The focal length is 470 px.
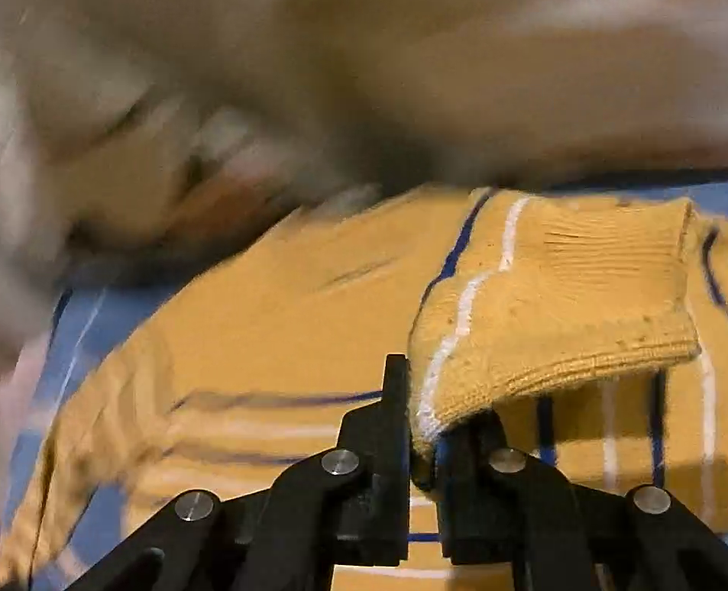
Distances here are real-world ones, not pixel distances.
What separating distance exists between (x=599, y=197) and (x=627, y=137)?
0.159 ft

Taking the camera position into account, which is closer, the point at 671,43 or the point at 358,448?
the point at 358,448

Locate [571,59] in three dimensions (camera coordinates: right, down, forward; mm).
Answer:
(99, -113, 190)

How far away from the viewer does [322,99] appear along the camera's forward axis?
0.33 metres

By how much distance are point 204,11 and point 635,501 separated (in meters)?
0.34

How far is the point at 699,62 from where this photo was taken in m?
0.16

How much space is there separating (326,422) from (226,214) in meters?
0.21

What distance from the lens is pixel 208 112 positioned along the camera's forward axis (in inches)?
13.34

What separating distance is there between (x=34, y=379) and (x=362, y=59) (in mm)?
545

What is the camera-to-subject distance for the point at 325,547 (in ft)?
0.24

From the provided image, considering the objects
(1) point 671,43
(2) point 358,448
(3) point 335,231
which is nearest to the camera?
(2) point 358,448

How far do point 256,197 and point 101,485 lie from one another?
287mm

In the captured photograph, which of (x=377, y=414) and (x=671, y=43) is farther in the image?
(x=671, y=43)

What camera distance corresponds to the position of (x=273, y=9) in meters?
0.26

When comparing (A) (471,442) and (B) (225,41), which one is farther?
(B) (225,41)

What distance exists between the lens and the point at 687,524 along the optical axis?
6.0cm

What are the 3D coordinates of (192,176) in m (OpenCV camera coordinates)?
(-0.136, -0.089, 0.342)

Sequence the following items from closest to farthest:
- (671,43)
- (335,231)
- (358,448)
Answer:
(358,448)
(671,43)
(335,231)

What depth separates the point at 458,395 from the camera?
0.329 ft

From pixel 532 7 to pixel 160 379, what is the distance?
0.36 meters

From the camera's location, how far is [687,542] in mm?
57

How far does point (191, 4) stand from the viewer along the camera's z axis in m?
0.26

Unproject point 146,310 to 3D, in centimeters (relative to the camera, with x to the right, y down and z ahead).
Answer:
(-21.9, 1.9, 43.8)
